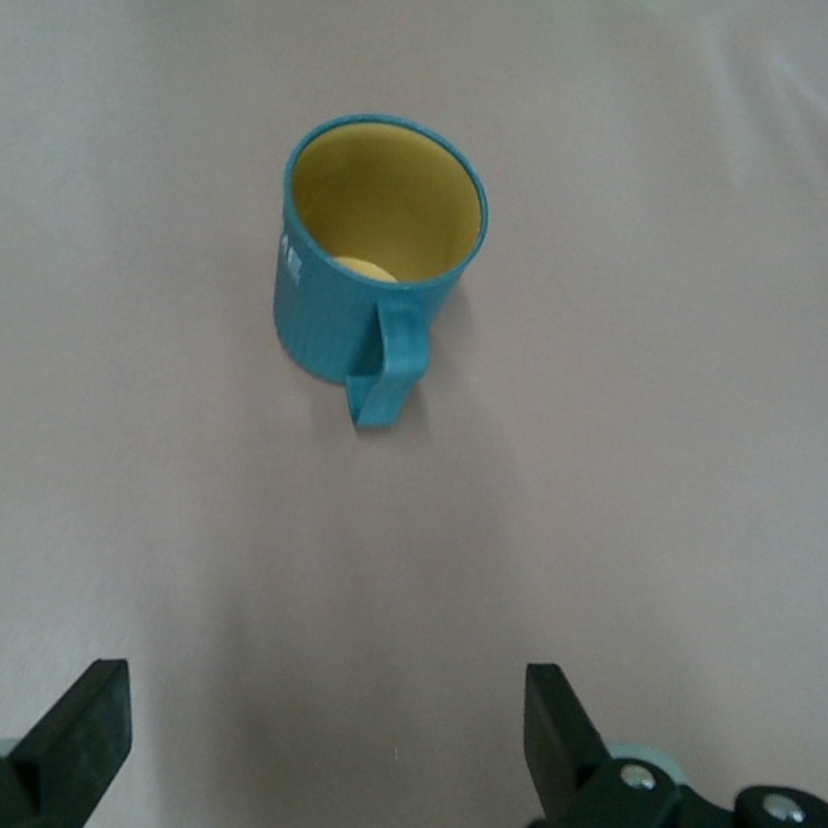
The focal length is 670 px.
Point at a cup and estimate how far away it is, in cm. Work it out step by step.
Pixel: (385, 202)
Opposite edges: (310, 372), (418, 125)
Size in pixels = √((418 − 310)² + (372 − 125)²) = 270 px
Real size ≈ 11.6 cm
Distance from the camera = focal length × real size / size in pixels = 670 × 11.6 / 270 = 28.8 cm
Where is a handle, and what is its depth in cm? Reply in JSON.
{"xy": [395, 361], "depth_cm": 25.0}
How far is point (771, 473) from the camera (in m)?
0.362
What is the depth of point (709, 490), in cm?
35.0
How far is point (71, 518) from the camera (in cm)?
27.8
